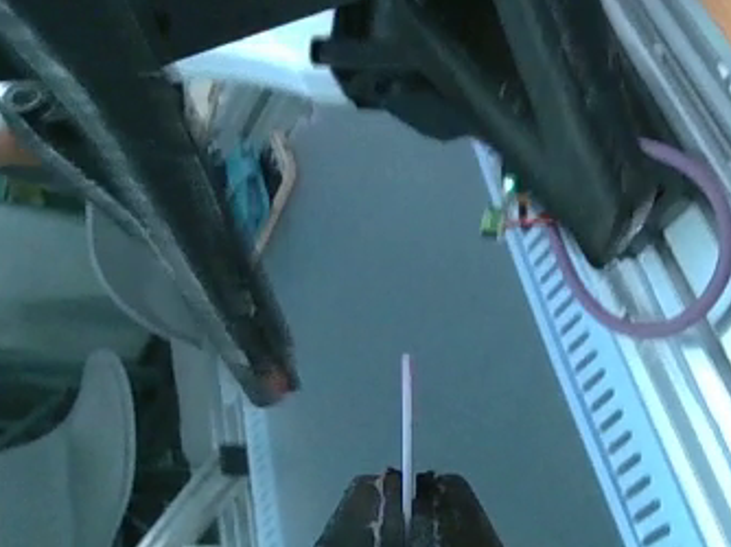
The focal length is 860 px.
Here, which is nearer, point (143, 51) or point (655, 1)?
point (143, 51)

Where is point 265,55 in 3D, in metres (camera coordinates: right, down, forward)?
(-0.044, -0.096, 0.375)

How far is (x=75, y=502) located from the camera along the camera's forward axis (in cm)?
149.6

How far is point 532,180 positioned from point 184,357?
0.910m

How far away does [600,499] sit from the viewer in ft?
1.335

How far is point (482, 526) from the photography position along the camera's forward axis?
78mm

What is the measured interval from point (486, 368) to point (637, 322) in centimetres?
12.5

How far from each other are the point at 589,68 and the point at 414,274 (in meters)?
0.482

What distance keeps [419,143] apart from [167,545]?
0.520m

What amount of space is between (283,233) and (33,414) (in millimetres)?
2992

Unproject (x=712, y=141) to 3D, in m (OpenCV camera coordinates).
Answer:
(0.157, -0.060, 0.380)

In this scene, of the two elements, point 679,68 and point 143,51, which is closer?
point 143,51

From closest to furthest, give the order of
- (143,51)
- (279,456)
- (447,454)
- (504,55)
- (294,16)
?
(143,51) < (504,55) < (294,16) < (447,454) < (279,456)

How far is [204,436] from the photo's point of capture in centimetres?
88.0

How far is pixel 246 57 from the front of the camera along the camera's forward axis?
0.380m

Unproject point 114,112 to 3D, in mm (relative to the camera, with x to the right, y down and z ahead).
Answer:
(-26, -17, 88)

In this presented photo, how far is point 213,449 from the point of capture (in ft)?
2.580

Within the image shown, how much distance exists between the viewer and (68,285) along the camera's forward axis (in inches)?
129.96

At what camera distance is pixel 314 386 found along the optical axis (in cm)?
68.7

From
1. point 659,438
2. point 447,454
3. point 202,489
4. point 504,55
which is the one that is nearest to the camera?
point 504,55

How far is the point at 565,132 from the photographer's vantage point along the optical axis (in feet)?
0.346

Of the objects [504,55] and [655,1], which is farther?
[655,1]

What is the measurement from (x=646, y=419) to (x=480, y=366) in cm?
13.0
